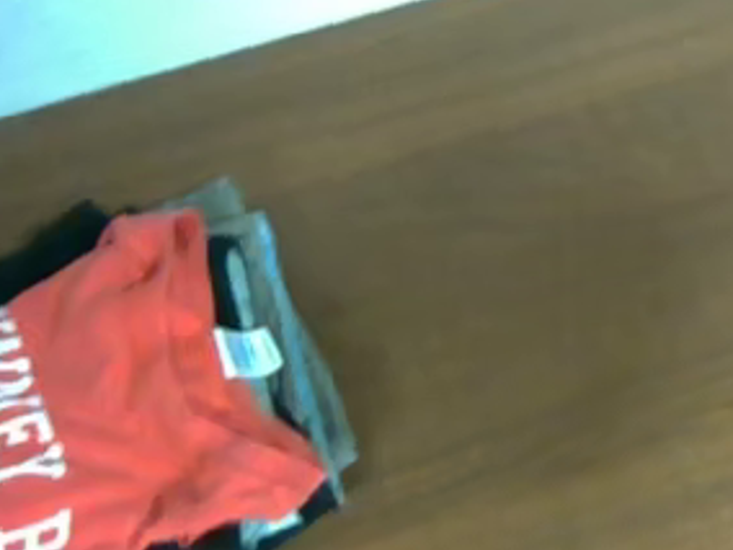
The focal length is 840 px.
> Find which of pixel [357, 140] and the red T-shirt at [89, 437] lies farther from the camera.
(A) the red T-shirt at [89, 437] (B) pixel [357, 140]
(B) pixel [357, 140]
